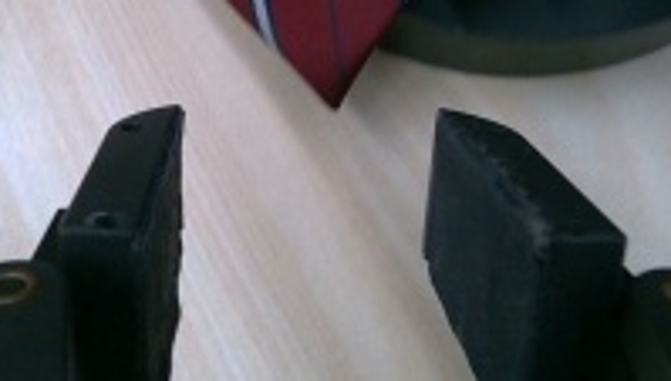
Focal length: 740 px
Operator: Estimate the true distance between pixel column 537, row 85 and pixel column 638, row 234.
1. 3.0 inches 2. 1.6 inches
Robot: 2. 1.6 inches
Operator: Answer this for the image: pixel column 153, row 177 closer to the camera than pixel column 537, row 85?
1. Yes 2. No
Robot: 1. Yes
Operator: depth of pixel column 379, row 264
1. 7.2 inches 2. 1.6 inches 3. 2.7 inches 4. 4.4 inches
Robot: 1. 7.2 inches
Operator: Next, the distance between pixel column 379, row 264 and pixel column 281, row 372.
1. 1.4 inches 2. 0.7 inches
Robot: 1. 1.4 inches
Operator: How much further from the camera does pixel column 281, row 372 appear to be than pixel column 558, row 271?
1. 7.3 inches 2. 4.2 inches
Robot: 2. 4.2 inches
